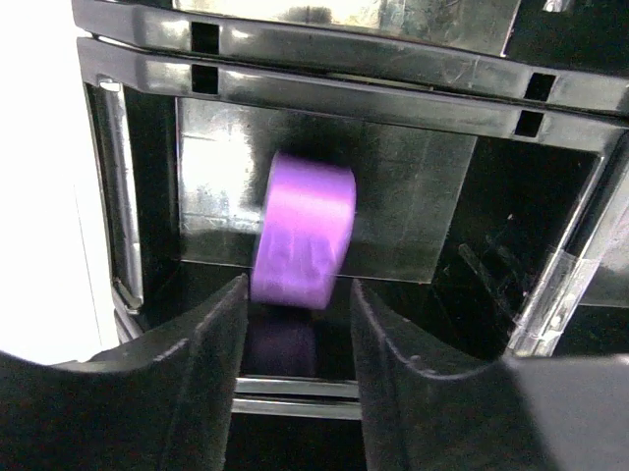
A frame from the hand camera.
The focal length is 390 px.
Q1. What's the camera depth reading for the purple lego at <303, 230>? Roughly is fine.
A1. 15 cm, roughly.

Q2. Quick check: how far is point <171, 76> from the purple lego at <303, 230>? Roughly is fine.
A2. Looks like 7 cm.

Q3. Is point <171, 76> at a shallower depth than point <322, 367>?
A3. Yes

Q4. Give me the depth of the tray at <324, 83>. Roughly is fine.
A4. 10 cm or so.

Q5. Tell me how far into the scene point <108, 43> sits, measured from the camera. Roughly is fine.
A5. Point <108, 43> sits about 11 cm away.

Q6. Find the depth of point <283, 37>. Roughly is fine.
A6. That's 10 cm.

